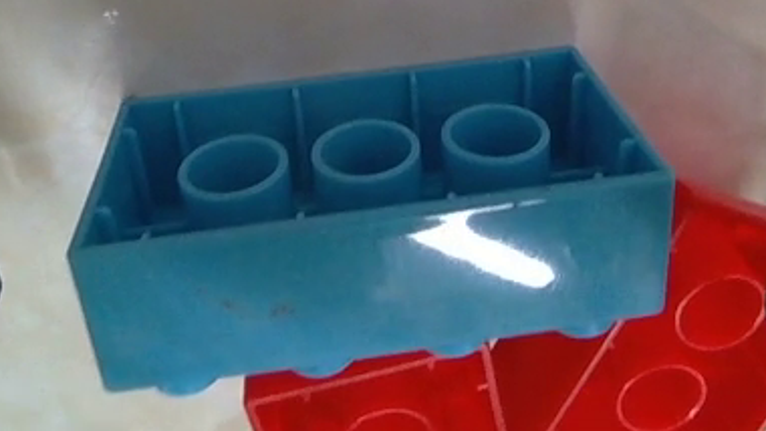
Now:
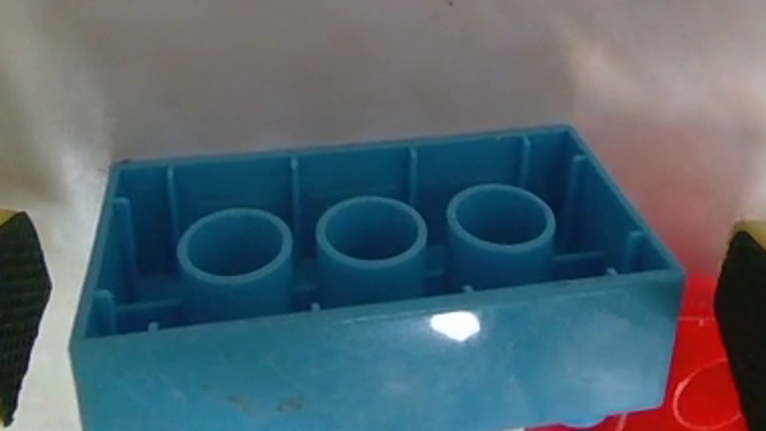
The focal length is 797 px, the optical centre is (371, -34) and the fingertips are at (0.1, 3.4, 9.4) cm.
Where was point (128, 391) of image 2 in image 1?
[125, 296]
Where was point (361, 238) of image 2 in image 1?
[356, 157]
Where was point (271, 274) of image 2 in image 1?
[266, 190]
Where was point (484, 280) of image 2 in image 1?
[471, 188]
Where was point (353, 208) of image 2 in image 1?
[350, 130]
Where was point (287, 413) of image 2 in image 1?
[280, 318]
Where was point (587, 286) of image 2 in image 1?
[573, 190]
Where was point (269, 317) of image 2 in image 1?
[258, 225]
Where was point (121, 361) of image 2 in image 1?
[119, 267]
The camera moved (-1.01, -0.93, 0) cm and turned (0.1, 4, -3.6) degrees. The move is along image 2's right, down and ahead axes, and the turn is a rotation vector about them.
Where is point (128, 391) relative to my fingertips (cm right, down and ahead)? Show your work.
Match in image 1: (125, 296)
Lens distortion: small
Corrected for the turn = (125, 296) rotated by (-0.1, -4, 3.6) degrees = (41, 288)
Disparity in y = 288 − 391 = -103 px
Pixels from centre = 288 − (-34) = 322 px
Depth = (focal length × move down − pixels from centre × move ahead) ÷ disparity = (797 × (-0.93) − 322 × 0) ÷ (-103) = (-741.21 − 0) ÷ (-103) = -741.21 ÷ (-103) = 7.2 cm
Right of the camera = (x − centre x) × depth ÷ focal length = (128 − 371) × 7.2 ÷ 797 = -2.2 cm
Down from the camera = (y − centre y) × depth ÷ focal length = (391 − (-34)) × 7.2 ÷ 797 = 3.8 cm
Offset = (right, down, depth) − fingertips = (-2.2, 3.8, 7.2) − (0.1, 3.4, 9.4) = (-2.3, 0.4, -2.2) cm
Between the fingers? maybe
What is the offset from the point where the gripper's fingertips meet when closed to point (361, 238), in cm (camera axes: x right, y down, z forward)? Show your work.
Match in image 1: (356, 157)
Lens distortion: small
Corrected for the turn = (356, 157) rotated by (-0.1, -4, 3.6) degrees = (288, 156)
Disparity in y = 156 − 238 = -82 px
Pixels from centre = 156 − (-34) = 190 px
Depth = (focal length × move down − pixels from centre × move ahead) ÷ disparity = (797 × (-0.93) − 190 × 0) ÷ (-82) = (-741.21 − 0) ÷ (-82) = -741.21 ÷ (-82) = 9.0 cm
Right of the camera = (x − centre x) × depth ÷ focal length = (361 − 371) × 9.0 ÷ 797 = -0.1 cm
Down from the camera = (y − centre y) × depth ÷ focal length = (238 − (-34)) × 9.0 ÷ 797 = 3.1 cm
Offset = (right, down, depth) − fingertips = (-0.1, 3.1, 9.0) − (0.1, 3.4, 9.4) = (-0.2, -0.3, -0.4) cm
Between the fingers? yes
